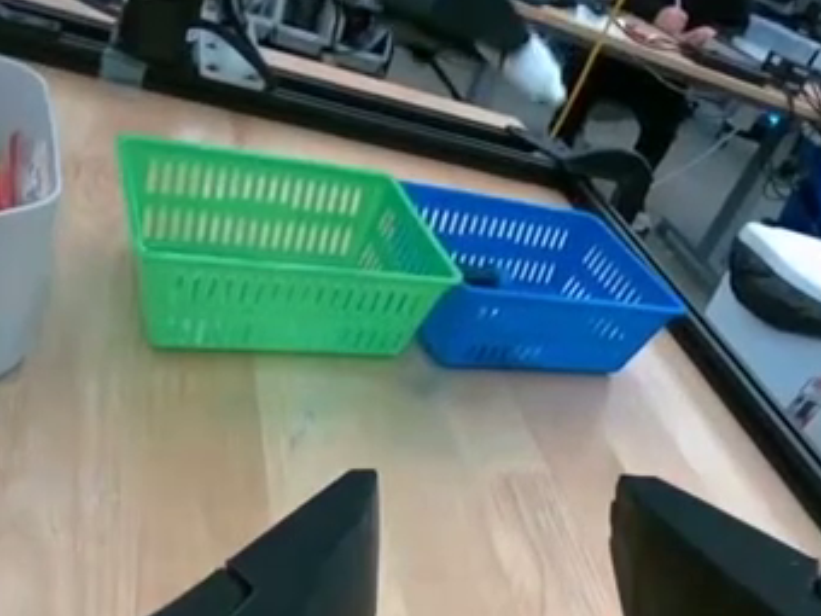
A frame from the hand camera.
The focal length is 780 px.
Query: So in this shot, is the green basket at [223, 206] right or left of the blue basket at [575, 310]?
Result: Left
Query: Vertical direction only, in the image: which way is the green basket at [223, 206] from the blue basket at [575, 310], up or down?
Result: Up
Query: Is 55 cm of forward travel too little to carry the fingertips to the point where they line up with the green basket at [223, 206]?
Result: No
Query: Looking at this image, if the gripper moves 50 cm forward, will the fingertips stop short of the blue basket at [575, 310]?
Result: No
